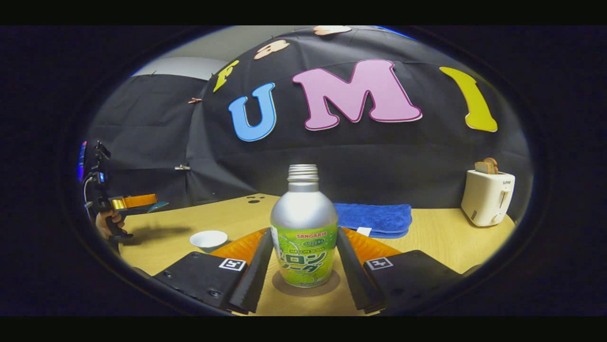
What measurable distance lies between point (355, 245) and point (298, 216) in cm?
5.3

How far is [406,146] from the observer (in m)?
0.383

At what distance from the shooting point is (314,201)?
126 mm

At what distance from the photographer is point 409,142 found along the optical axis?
37.3cm

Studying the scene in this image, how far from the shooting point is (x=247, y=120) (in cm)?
67.4

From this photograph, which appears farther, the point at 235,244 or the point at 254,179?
the point at 254,179

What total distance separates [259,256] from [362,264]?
0.069m

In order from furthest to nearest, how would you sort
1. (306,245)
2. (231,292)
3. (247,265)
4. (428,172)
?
1. (428,172)
2. (306,245)
3. (247,265)
4. (231,292)

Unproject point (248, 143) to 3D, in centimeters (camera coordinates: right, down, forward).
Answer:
(-24.7, -23.1, 69.9)

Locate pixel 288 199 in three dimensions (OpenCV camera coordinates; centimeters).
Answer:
(-1.0, 1.3, 12.9)

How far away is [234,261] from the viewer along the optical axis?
79mm

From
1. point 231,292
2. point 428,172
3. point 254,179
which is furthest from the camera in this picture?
point 254,179

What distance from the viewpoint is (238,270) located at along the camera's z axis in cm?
7.1

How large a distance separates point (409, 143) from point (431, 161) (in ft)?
0.317

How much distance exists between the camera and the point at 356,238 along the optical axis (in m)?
0.121

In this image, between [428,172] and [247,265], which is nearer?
[247,265]

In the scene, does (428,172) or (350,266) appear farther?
(428,172)

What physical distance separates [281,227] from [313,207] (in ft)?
0.103

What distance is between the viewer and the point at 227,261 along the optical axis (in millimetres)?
76

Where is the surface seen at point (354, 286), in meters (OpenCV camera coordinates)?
(0.034, 0.072, 0.075)

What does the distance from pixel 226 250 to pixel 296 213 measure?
6.4 cm

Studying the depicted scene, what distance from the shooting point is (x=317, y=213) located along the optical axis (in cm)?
12.0

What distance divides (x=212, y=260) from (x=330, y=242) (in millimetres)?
97
